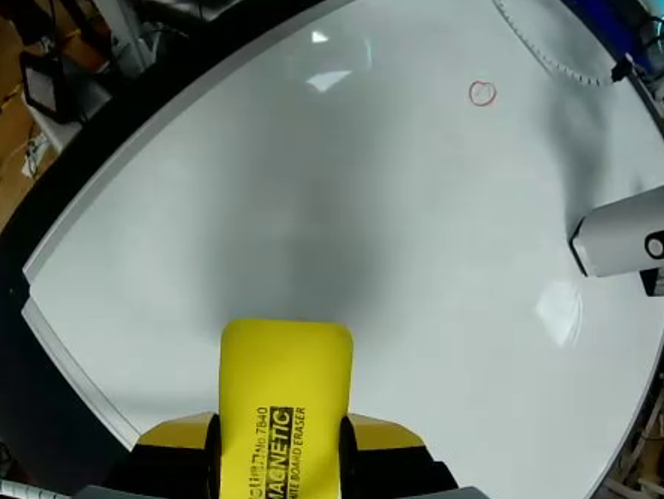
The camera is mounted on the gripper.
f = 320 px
In terms of distance from the camera, by what margin does point (456, 107) exceed point (270, 469)? A rough figure will do.
Answer:
13 cm
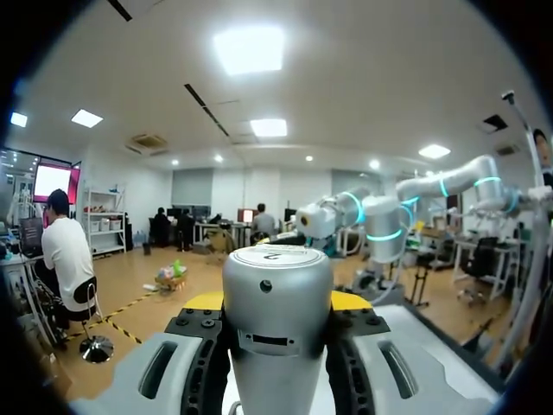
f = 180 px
In terms of distance from the camera, by what margin does point (401, 301) exceed point (251, 364)? A rough figure will do.
Answer:
49 cm
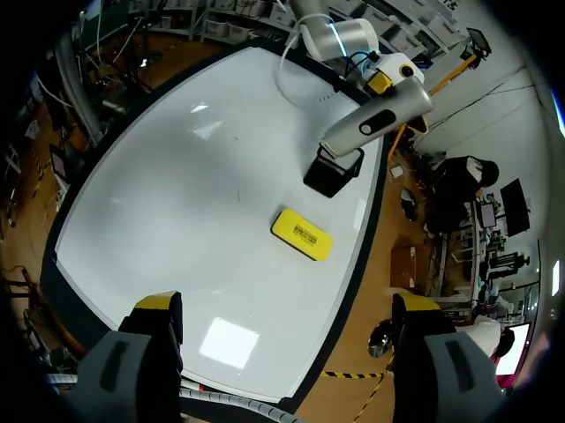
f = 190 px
In terms of distance from the camera, by what margin does point (372, 147) exceed point (312, 348)? A rough figure will do.
Answer:
21 cm
